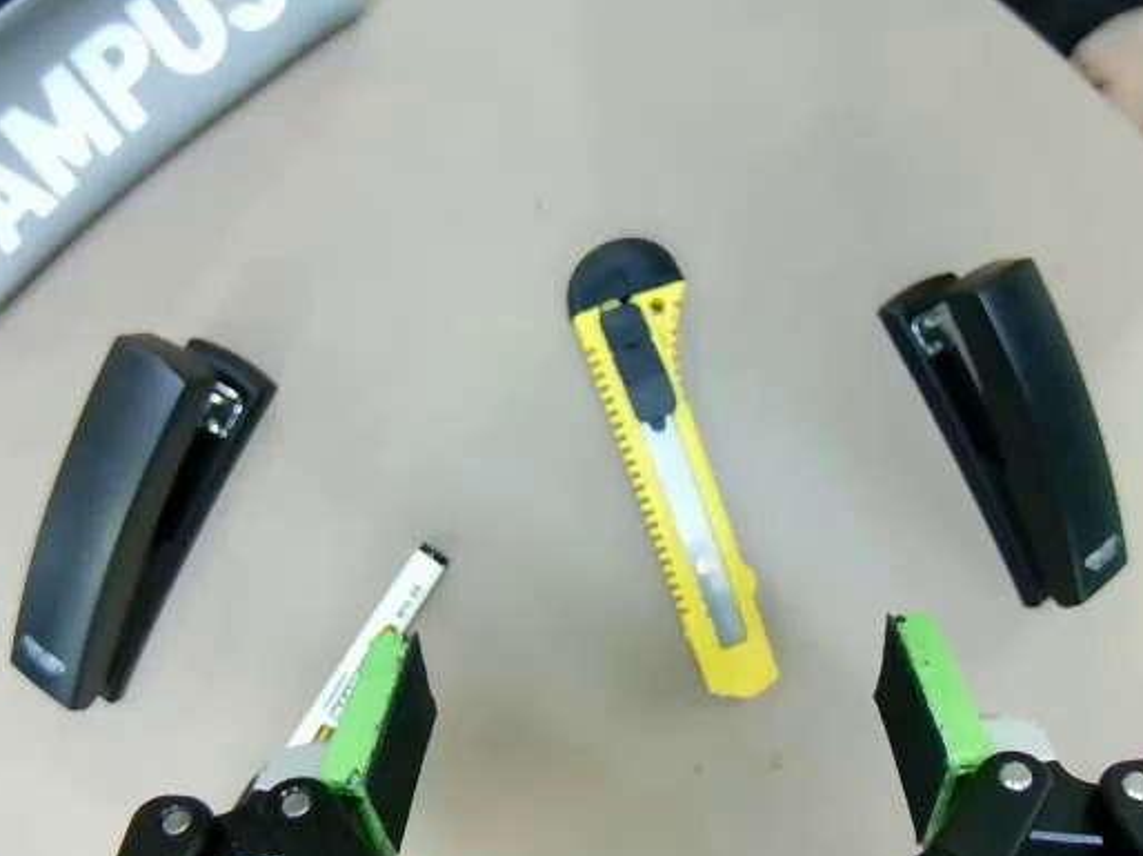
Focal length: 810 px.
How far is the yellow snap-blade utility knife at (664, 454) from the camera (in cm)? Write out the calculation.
True size ≈ 14.4 cm
Edge pixels: (613, 240), (722, 695)
Size in pixels = √((722 - 613)² + (695 - 240)²) = 468 px
Depth = focal length · true size / size in pixels = 810 · 14.4 / 468 = 24.9 cm
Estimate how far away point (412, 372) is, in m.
0.244
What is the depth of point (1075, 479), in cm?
22.0
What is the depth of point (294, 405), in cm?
23.9
